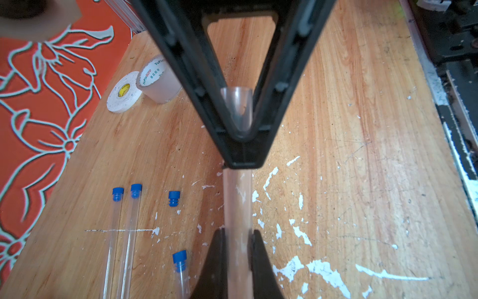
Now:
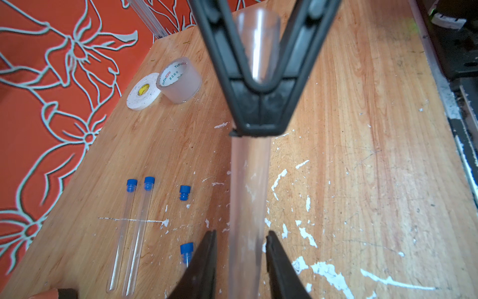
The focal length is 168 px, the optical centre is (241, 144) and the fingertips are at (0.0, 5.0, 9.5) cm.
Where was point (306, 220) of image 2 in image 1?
[299, 218]
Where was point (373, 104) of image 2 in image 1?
[361, 93]
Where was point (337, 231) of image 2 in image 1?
[331, 228]
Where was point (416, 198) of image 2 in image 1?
[407, 189]
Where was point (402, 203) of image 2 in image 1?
[394, 195]
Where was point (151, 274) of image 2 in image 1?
[144, 286]
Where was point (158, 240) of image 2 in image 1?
[149, 250]
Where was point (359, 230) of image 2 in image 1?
[353, 225]
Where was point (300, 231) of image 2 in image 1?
[294, 230]
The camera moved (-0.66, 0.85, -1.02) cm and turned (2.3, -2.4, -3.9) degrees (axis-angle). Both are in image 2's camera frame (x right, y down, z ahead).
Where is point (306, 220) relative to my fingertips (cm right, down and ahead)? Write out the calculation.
In image 1: (299, 218)
Lens distortion: small
Corrected for the turn = (299, 218) rotated by (-2.3, 2.4, 3.9) degrees = (303, 232)
Shift in y = 232 - 220 = 12 px
Pixels from centre = 232 - 144 = 88 px
Depth = (focal length × move down - pixels from centre × move ahead) / shift = (168 × 0.85 - 88 × (-1.02)) / 12 = (142.8 - (-89.76)) / 12 = 232.56 / 12 = 19.4 cm
Right of the camera ≈ 7.4 cm
Down from the camera ≈ 8.2 cm
Offset = (right, down, depth) - fingertips = (7.4, 8.2, 19.4) - (0.0, 5.0, 9.5) = (7.4, 3.2, 9.9) cm
If I closed now, would that point be between the fingertips? no
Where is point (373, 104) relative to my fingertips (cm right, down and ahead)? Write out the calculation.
In image 1: (361, 93)
Lens distortion: small
Corrected for the turn = (361, 93) rotated by (-2.3, 2.4, 3.9) degrees = (374, 107)
Shift in y = 107 - 104 = 3 px, too small to triangulate
Estimated depth ≈ 21.9 cm
Right of the camera ≈ 17.2 cm
Down from the camera ≈ -5.0 cm
Offset = (right, down, depth) - fingertips = (17.2, -5.0, 21.9) - (0.0, 5.0, 9.5) = (17.2, -10.0, 12.4) cm
If I closed now, would that point be between the fingertips? no
